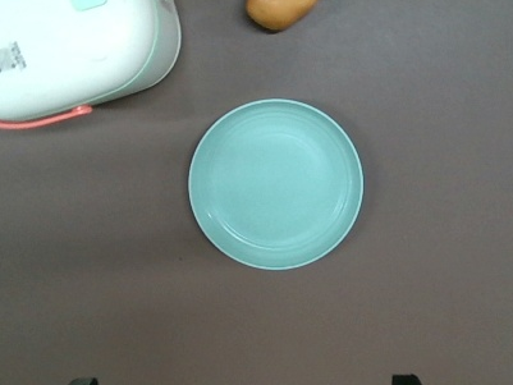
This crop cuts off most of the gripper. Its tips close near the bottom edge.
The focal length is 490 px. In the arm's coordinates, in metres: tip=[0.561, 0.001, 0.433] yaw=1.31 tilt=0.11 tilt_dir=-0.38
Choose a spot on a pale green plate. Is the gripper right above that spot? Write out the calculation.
Pale green plate: at (274, 178)
Where the gripper would land: (279, 159)
Error right in the image ~ -0.006 m
Error up in the image ~ -0.022 m
Image right, in the arm's axes = (cos(yaw), sin(yaw)) = (cos(1.31), sin(1.31)) = (0.258, 0.966)
Image up, in the arm's axes = (-sin(yaw), cos(yaw)) = (-0.966, 0.258)
Move = error right * image right + error up * image up = -0.006 * (0.258, 0.966) + (-0.022) * (-0.966, 0.258) = (0.020, -0.011) m
Target = tip + move = (0.561, 0.001) + (0.020, -0.011) = (0.581, -0.010) m
Distance to move = sqrt(0.020**2 + (-0.011)**2) = 0.023 m
Lined up (within 0.02 m)? 0.023 >= 0.02, so no
